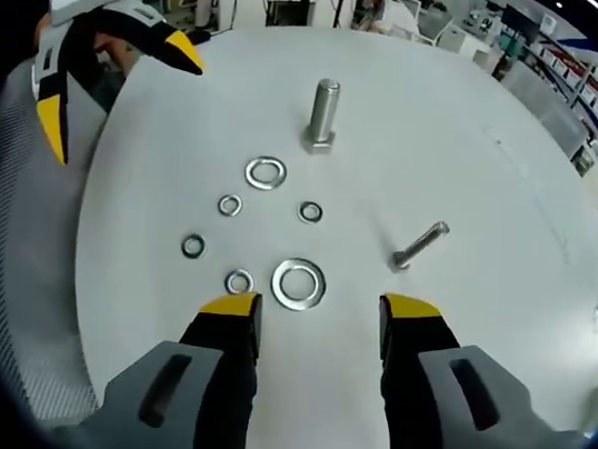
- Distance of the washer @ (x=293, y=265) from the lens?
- 15.1 centimetres.
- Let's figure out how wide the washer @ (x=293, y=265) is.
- 3.4 centimetres.
